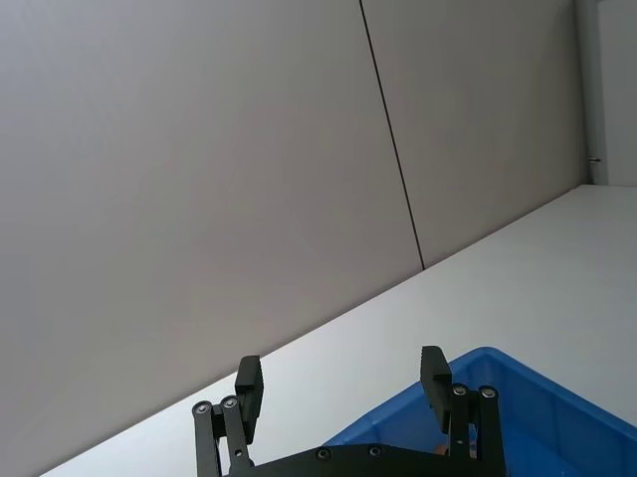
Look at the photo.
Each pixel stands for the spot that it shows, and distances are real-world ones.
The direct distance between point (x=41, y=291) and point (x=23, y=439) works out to 17.0 centimeters.
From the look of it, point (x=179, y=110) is 47.0 centimeters from the camera.
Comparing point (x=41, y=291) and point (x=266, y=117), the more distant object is point (x=266, y=117).
